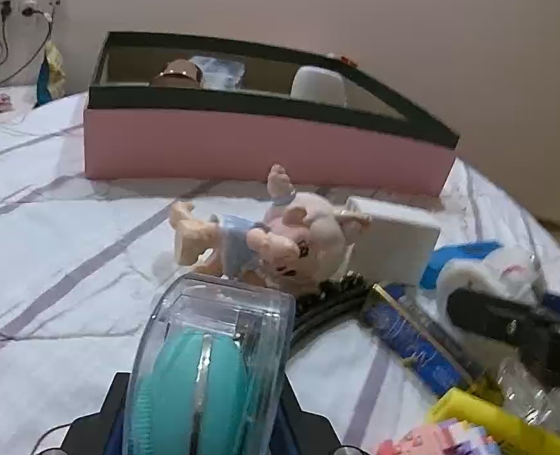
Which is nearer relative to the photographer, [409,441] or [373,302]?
[409,441]

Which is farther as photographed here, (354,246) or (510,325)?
(354,246)

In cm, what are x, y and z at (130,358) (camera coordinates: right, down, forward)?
(-5.2, 4.6, 12.7)

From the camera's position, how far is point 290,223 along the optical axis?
163 mm

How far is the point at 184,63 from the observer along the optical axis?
1.018 ft

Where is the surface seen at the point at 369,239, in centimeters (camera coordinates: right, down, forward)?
(4.5, 0.5, 19.4)

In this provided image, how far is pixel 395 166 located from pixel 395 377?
182 mm

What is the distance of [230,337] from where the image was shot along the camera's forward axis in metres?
0.087

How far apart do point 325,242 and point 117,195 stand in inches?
4.74

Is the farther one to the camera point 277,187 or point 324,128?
point 324,128

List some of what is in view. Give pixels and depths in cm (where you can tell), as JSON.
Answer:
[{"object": "yellow highlighter", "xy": [521, 449]}, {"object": "pink brick toy", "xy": [444, 449], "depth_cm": 10.7}]

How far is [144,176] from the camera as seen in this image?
233mm

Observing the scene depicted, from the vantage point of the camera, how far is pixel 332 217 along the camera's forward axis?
0.167 meters

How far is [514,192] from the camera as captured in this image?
88.42 inches

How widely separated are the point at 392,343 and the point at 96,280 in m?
0.133

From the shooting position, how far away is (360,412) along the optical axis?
134mm

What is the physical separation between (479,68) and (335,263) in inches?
76.73

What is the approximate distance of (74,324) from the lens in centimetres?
13.1
